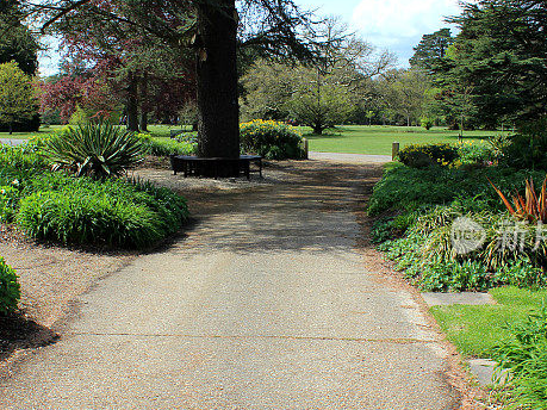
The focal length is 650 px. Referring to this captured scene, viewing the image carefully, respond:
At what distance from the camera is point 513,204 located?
798 cm

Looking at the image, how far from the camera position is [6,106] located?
4668 centimetres

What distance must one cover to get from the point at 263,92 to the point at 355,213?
3721 centimetres

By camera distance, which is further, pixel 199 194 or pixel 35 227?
pixel 199 194

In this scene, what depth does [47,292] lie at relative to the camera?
657cm

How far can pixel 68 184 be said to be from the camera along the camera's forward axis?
10008mm

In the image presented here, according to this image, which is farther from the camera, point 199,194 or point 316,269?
point 199,194

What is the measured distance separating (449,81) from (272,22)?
1476cm

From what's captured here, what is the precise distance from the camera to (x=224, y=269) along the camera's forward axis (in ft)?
25.5

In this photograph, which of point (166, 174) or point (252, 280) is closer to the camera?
point (252, 280)

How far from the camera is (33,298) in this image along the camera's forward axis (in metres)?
6.30

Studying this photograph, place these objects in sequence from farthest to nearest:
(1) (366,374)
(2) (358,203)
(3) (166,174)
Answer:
(3) (166,174), (2) (358,203), (1) (366,374)

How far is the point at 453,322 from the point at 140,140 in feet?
26.2

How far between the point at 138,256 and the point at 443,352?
4.43 m

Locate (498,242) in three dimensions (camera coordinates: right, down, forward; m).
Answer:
(2.47, 0.42, 7.29)

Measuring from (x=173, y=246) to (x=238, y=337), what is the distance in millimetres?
3919

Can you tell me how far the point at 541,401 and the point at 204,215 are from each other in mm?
8754

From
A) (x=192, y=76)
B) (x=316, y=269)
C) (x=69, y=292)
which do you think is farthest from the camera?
(x=192, y=76)

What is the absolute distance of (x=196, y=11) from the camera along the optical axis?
47.9ft

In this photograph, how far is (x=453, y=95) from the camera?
3237 centimetres

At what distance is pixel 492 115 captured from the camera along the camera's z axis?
2975cm

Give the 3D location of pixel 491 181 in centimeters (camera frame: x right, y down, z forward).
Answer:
(319, -33, 976)

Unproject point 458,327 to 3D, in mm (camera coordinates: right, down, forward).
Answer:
(1578, 1048, 5617)
